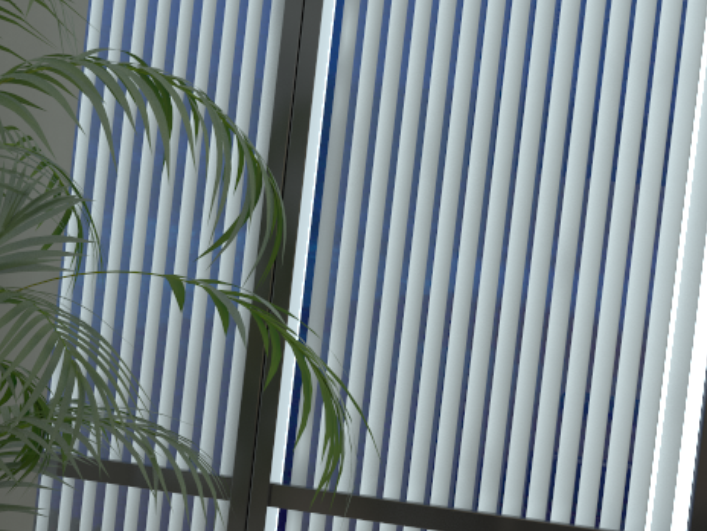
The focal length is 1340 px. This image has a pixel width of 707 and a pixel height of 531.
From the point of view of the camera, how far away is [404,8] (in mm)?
4557

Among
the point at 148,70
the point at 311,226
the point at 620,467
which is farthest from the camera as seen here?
the point at 311,226

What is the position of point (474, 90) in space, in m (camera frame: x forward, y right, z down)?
(4.57, 0.41, -0.59)

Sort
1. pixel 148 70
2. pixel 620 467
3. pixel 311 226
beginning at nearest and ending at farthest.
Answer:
1. pixel 148 70
2. pixel 620 467
3. pixel 311 226

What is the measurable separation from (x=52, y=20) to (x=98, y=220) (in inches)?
29.1

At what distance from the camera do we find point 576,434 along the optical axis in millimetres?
4392

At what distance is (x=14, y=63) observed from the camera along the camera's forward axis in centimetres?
413

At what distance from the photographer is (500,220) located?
4.47 m

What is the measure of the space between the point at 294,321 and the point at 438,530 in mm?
858

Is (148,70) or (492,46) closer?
(148,70)

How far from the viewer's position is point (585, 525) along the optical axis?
14.4 feet

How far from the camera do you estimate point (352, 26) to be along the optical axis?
459 centimetres

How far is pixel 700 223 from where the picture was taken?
4.35 metres

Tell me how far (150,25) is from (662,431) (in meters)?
2.26

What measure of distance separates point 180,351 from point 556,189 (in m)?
1.42

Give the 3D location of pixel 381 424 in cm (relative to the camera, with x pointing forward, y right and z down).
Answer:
(452, 10, 54)

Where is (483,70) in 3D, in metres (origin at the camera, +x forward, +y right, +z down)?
(4.53, 0.44, -0.65)

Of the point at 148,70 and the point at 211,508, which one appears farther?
the point at 211,508

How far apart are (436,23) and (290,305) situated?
3.54 feet

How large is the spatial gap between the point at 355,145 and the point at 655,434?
1.39 meters

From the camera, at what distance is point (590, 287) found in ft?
14.5

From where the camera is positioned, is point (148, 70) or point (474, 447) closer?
point (148, 70)

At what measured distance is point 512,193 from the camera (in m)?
4.52
